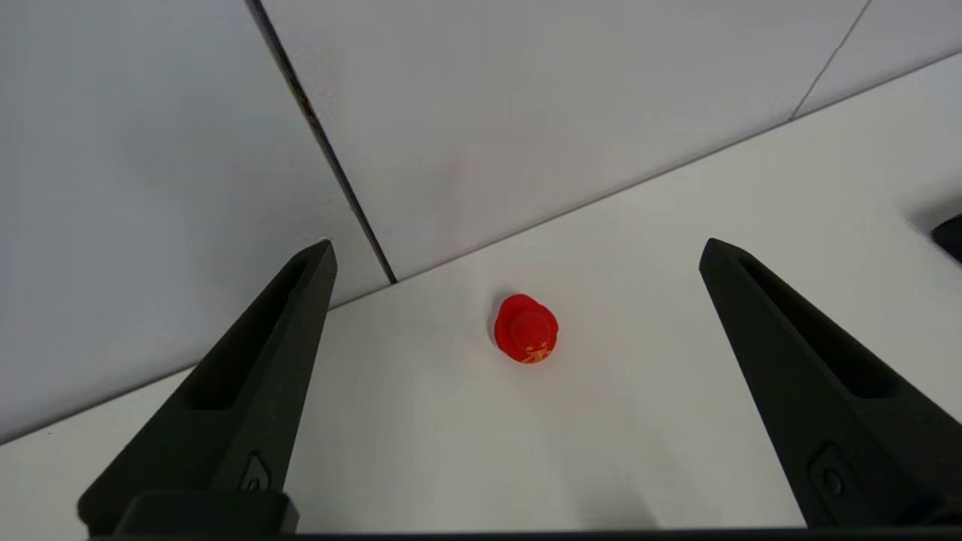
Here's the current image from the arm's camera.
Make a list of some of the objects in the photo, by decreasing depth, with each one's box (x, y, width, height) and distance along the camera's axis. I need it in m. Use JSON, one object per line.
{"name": "small red object", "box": [494, 294, 64, 70], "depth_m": 0.349}
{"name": "black object", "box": [79, 240, 883, 301], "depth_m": 0.071}

